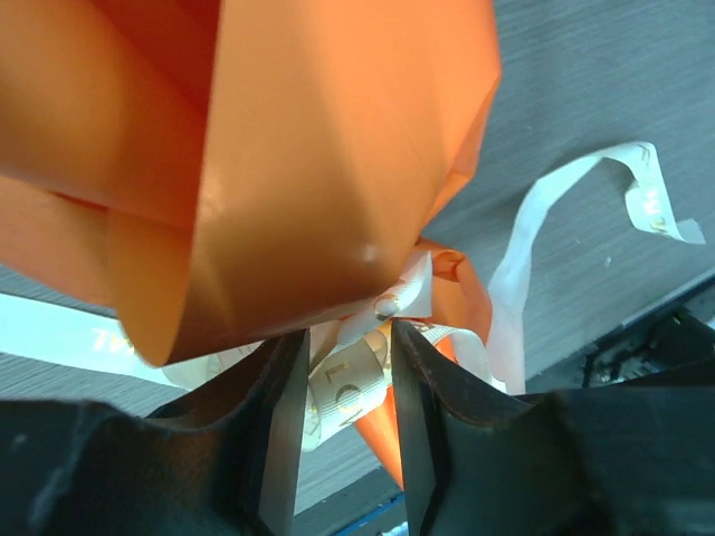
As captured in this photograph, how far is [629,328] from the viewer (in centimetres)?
41.3

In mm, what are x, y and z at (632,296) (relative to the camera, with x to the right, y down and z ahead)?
(245, 23, 388)

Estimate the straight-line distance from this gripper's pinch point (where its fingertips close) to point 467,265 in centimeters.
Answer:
7.0

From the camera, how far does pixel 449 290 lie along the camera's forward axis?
17.9 cm

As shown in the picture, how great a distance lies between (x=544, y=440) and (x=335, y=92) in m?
0.051

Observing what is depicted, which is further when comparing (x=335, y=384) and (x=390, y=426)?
(x=390, y=426)

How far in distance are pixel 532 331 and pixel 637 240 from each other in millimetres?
109

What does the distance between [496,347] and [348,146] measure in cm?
16.2

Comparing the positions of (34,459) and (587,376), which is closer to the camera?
(34,459)

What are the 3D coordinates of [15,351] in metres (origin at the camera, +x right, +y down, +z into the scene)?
(-0.135, 0.032, 0.170)

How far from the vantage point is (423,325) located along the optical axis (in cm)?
15.6

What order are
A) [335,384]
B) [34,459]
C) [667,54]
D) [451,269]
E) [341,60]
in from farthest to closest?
[667,54]
[451,269]
[335,384]
[341,60]
[34,459]

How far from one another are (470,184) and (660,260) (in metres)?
0.253

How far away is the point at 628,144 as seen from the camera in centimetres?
26.9

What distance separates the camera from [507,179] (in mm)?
242

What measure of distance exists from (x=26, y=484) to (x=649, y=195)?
13.76 inches

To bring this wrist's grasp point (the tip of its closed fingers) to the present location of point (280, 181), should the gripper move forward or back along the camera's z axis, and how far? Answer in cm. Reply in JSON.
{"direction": "back", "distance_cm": 8.7}

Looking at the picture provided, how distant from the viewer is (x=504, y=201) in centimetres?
25.0

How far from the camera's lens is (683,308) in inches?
17.08

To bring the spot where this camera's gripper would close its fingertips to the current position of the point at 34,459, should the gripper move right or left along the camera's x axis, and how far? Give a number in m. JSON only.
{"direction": "left", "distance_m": 0.019}

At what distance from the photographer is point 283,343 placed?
0.363ft

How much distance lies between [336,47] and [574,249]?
29.3 centimetres

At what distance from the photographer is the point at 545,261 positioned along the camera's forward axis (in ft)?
0.984

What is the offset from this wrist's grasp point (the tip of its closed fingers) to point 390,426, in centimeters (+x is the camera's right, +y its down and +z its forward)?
(1.8, 5.3, 5.0)

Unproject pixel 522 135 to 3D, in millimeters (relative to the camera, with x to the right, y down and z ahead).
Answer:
(86, -71, 231)

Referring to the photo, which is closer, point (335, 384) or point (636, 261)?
point (335, 384)

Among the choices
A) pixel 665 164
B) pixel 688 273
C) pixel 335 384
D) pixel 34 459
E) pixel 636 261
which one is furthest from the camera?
pixel 688 273
